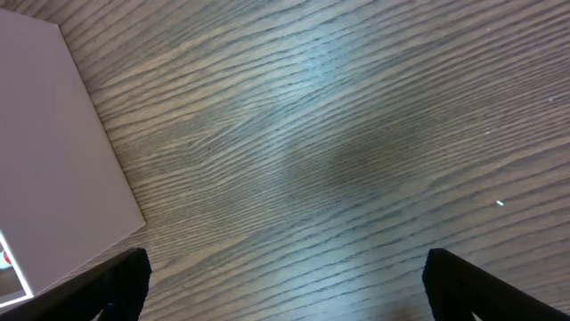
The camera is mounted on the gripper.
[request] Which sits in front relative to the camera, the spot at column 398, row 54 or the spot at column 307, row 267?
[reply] the spot at column 398, row 54
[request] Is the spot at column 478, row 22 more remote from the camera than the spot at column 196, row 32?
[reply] nope
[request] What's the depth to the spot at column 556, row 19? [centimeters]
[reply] approx. 18.4 centimetres
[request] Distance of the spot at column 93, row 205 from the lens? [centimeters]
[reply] approx. 21.4 centimetres
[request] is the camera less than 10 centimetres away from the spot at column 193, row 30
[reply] nope
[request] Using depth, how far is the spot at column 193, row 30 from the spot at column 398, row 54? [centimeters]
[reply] approx. 15.4 centimetres
